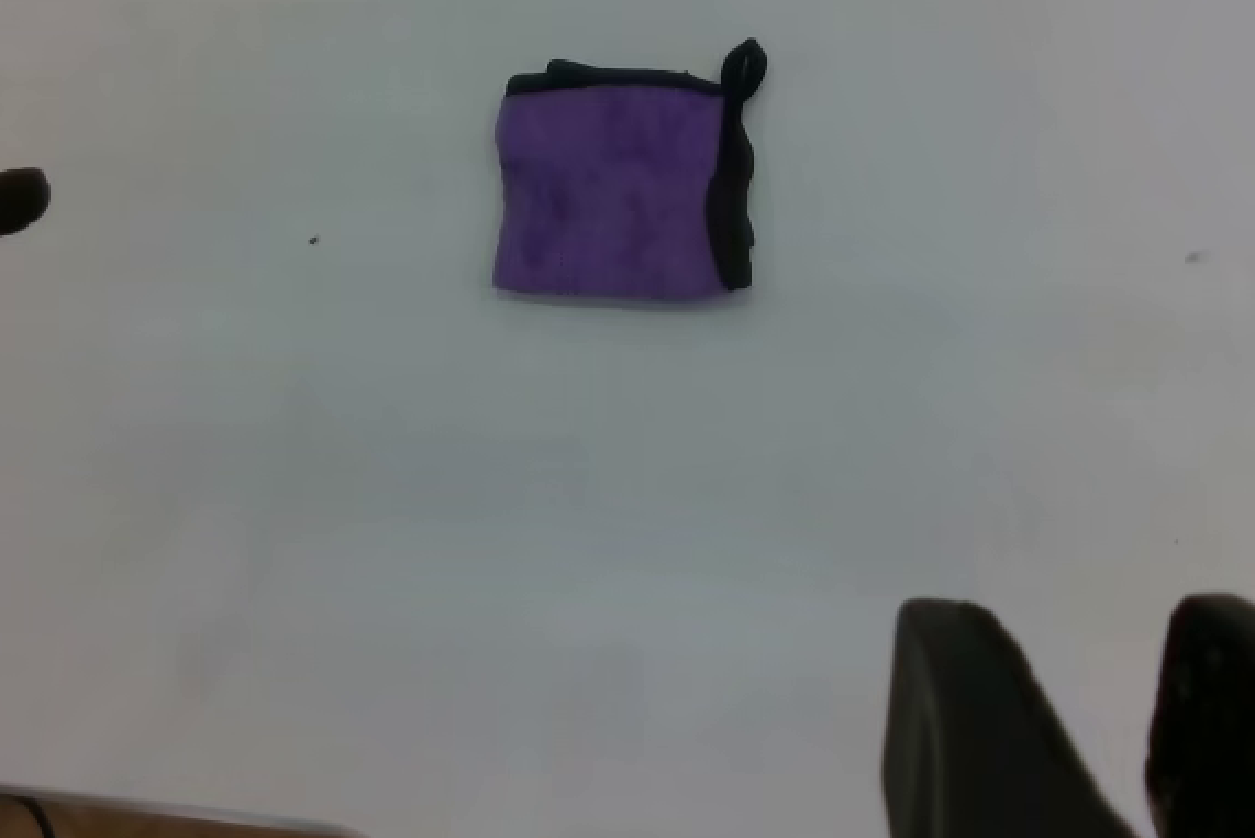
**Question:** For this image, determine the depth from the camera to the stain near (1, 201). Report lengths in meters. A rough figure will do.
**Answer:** The depth is 0.62 meters.

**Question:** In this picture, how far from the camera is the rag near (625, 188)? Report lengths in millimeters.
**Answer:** The camera is 582 millimeters from the rag near (625, 188).

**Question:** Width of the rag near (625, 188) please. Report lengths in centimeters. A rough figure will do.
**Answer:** Around 11 centimeters across.

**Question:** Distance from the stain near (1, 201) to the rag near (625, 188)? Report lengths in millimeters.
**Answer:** Just about 289 millimeters.

